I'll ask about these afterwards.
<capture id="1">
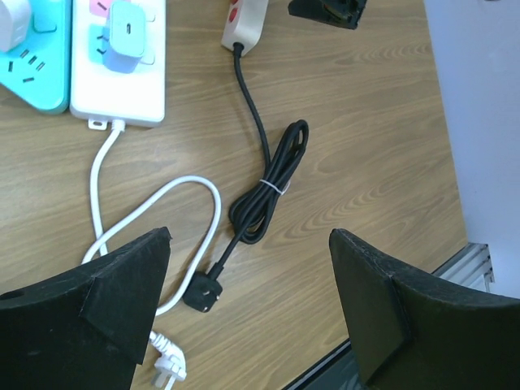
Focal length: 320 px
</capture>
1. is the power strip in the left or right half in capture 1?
left
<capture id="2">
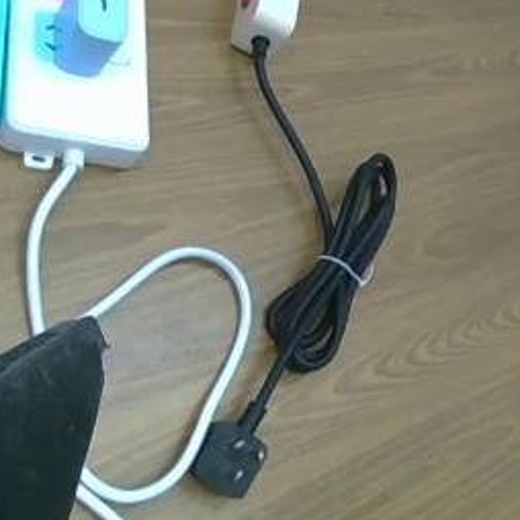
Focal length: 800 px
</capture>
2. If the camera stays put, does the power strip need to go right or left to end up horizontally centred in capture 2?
right
